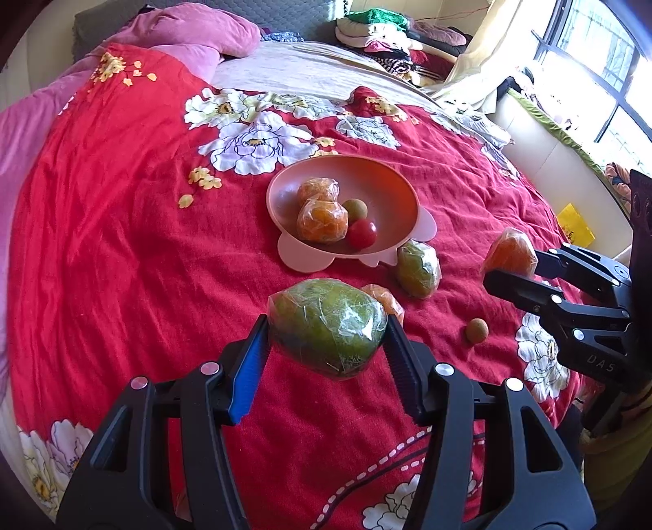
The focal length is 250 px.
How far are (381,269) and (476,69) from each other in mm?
1704

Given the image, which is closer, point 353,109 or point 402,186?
point 402,186

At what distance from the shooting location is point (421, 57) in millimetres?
1167

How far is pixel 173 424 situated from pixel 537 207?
2.069 feet

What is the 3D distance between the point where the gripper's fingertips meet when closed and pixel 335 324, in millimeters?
37

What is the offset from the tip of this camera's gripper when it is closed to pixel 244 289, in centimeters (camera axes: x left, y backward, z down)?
(6.2, -5.4, -1.3)

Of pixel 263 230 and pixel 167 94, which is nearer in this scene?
pixel 263 230

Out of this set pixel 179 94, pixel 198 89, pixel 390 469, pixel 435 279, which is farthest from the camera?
pixel 198 89

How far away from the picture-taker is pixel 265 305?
0.185 meters

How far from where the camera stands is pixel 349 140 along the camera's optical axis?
12.54 inches

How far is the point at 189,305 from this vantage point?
16.4 cm

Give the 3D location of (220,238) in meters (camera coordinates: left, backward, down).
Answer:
(0.090, -0.201, -0.019)

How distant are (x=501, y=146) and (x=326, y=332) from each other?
5.382 ft

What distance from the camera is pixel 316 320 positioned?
9.6cm

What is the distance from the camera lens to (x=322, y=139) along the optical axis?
30.6 centimetres

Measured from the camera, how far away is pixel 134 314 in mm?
150

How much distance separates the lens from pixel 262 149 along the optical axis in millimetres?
282

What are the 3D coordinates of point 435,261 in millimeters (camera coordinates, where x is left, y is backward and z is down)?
(-97, -208, 1)

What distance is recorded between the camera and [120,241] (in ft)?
0.600

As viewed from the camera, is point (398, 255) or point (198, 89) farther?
point (198, 89)

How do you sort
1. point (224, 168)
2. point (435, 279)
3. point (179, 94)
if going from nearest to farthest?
point (435, 279) < point (224, 168) < point (179, 94)

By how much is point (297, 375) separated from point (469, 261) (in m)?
0.206

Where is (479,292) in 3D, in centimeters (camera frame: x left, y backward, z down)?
(-15.4, -21.6, 3.2)

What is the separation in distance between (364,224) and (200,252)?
5.67 inches

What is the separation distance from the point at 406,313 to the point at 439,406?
0.144m

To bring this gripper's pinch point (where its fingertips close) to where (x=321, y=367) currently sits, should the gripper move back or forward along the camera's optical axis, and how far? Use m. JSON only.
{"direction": "back", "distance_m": 0.035}

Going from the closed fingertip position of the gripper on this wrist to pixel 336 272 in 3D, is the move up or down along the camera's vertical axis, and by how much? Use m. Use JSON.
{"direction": "up", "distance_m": 0.025}
